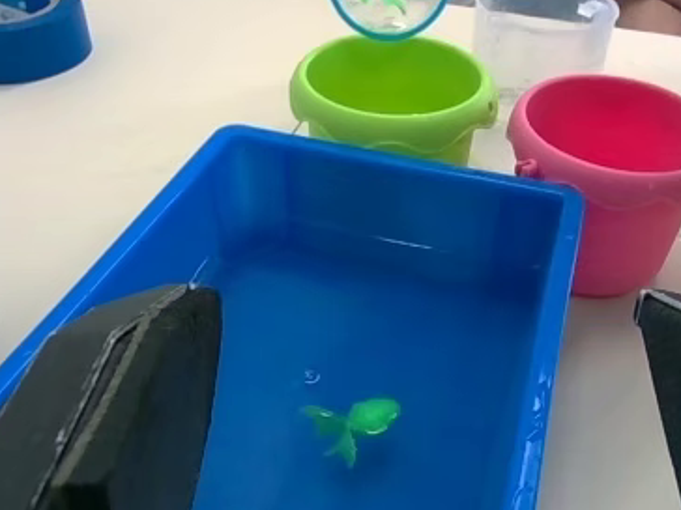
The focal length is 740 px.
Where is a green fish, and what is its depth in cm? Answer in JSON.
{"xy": [369, 415], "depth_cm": 29.2}
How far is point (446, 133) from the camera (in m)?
0.37
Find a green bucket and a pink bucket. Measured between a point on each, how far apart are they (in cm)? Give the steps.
Green bucket: at (399, 92), depth ≈ 44.2 cm
Pink bucket: at (640, 150), depth ≈ 41.0 cm
Difference across the image ≈ 14.1 cm
Depth difference = 44.2 - 41.0 = 3.2 cm
Distance = sqrt(difference across the image^2 + depth difference^2) = sqrt(14.1^2 + 3.2^2) = 14.5 cm
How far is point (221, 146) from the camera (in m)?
0.35
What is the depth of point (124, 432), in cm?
6.1
